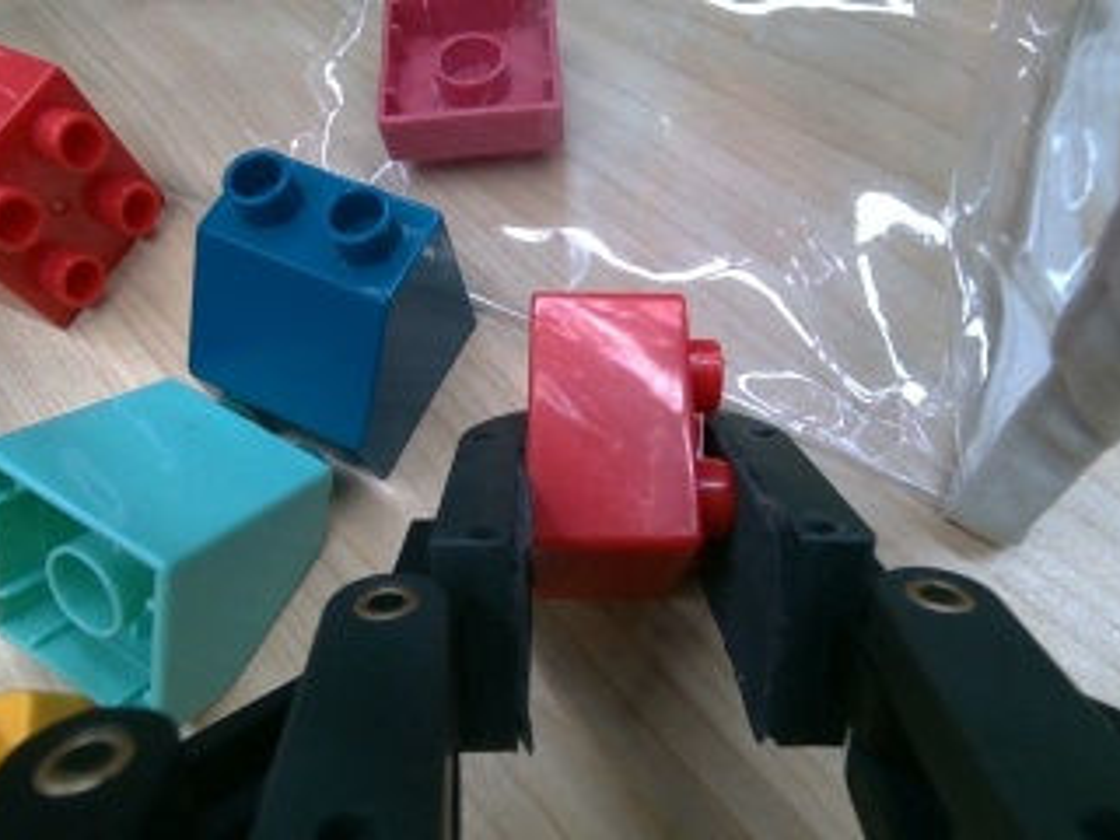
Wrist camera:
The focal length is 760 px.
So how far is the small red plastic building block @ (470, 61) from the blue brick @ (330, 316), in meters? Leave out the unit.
0.066
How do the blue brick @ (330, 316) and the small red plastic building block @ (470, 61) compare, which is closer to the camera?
blue brick
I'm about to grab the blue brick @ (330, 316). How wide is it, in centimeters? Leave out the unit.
3.9
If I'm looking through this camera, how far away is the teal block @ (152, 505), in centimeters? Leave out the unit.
9.0
